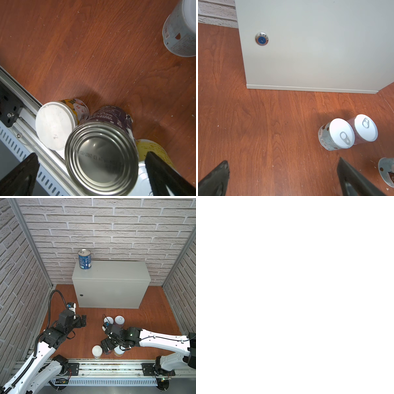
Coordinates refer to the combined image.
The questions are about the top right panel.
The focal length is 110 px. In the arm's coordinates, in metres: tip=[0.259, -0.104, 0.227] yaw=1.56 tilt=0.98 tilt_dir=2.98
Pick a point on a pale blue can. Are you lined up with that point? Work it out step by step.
Pale blue can: pixel (338, 134)
Where the gripper would land if lowered straight down: (264, 166)
Error right in the image ≈ 0.188 m
Error up in the image ≈ 0.068 m
Image right, in the arm's axes = (cos(yaw), sin(yaw)) = (cos(1.56), sin(1.56)) = (0.011, 1.000)
Image up, in the arm's axes = (-sin(yaw), cos(yaw)) = (-1.000, 0.011)
Move = error right × image right + error up × image up = 0.188 × (0.011, 1.000) + 0.068 × (-1.000, 0.011) = (-0.066, 0.189) m
Target = tip + move = (0.259, -0.104) + (-0.066, 0.189) = (0.193, 0.085) m
Distance to move = √((-0.066)² + 0.189²) = 0.200 m
Lined up (within 0.02 m)? 0.200 ≥ 0.02, so no
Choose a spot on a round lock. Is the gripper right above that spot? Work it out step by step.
Round lock: pixel (261, 38)
Where the gripper would land if lowered straight down: (264, 166)
Error right in the image ≈ -0.032 m
Error up in the image ≈ 0.209 m
Image right, in the arm's axes = (cos(yaw), sin(yaw)) = (cos(1.56), sin(1.56)) = (0.011, 1.000)
Image up, in the arm's axes = (-sin(yaw), cos(yaw)) = (-1.000, 0.011)
Move = error right × image right + error up × image up = -0.032 × (0.011, 1.000) + 0.209 × (-1.000, 0.011) = (-0.209, -0.030) m
Target = tip + move = (0.259, -0.104) + (-0.209, -0.030) = (0.050, -0.134) m
Distance to move = √((-0.209)² + (-0.030)²) = 0.211 m
Lined up (within 0.02 m)? 0.211 ≥ 0.02, so no
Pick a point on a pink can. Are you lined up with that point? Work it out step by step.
Pink can: pixel (365, 128)
Where the gripper would land if lowered straight down: (264, 166)
Error right in the image ≈ 0.283 m
Error up in the image ≈ 0.089 m
Image right, in the arm's axes = (cos(yaw), sin(yaw)) = (cos(1.56), sin(1.56)) = (0.011, 1.000)
Image up, in the arm's axes = (-sin(yaw), cos(yaw)) = (-1.000, 0.011)
Move = error right × image right + error up × image up = 0.283 × (0.011, 1.000) + 0.089 × (-1.000, 0.011) = (-0.086, 0.284) m
Target = tip + move = (0.259, -0.104) + (-0.086, 0.284) = (0.173, 0.180) m
Distance to move = √((-0.086)² + 0.284²) = 0.297 m
Lined up (within 0.02 m)? 0.297 ≥ 0.02, so no
